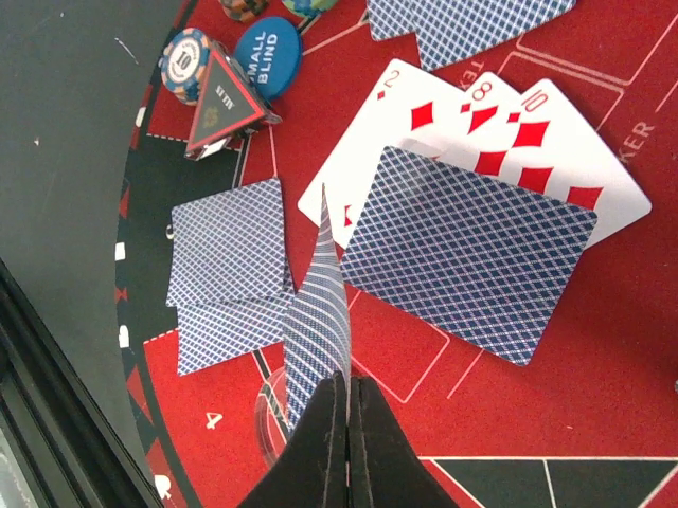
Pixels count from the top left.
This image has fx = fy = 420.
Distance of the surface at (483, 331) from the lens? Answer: ~159 mm.
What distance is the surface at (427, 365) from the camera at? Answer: ~173 mm.
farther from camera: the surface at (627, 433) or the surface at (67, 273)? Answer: The surface at (67, 273).
